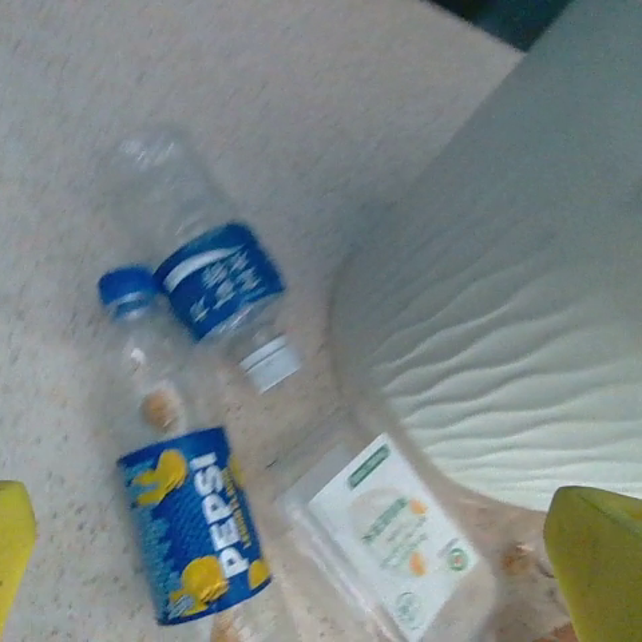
> Tap the white label seen at (377, 508) on its side farthest from the blue label seen at (205, 565). Does it scoot right or left as the camera sees it?
Left
> Someone behind the camera has a finger on the blue cap seen at (127, 288). Should I tell them to slide it left or right to reach the white label seen at (377, 508)?
Right
> To get the blue cap seen at (127, 288) farther from the gripper, should someone slide it right or left in the camera image?
Left
